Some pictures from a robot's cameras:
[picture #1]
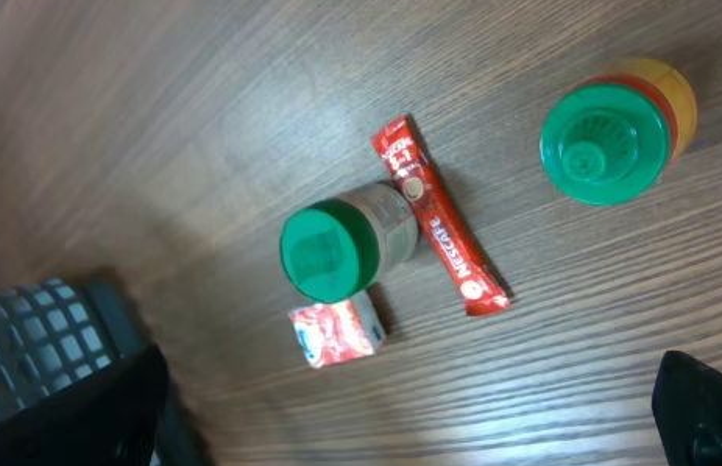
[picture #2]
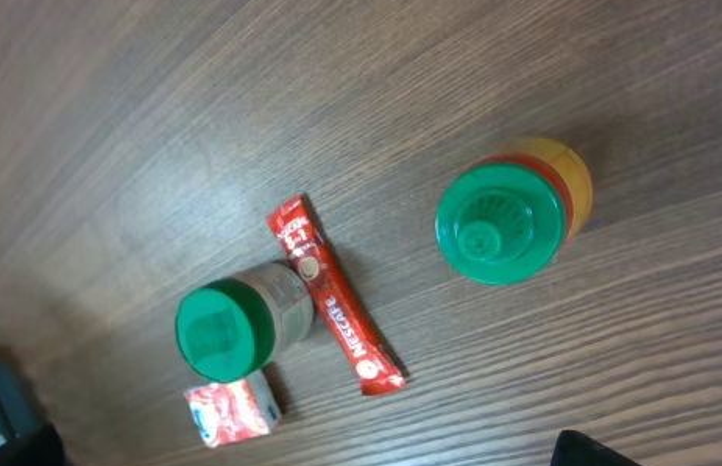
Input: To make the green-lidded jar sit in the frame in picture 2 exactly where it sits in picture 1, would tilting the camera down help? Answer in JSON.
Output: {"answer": "yes"}
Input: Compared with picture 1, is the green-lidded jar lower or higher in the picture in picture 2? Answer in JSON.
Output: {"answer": "lower"}
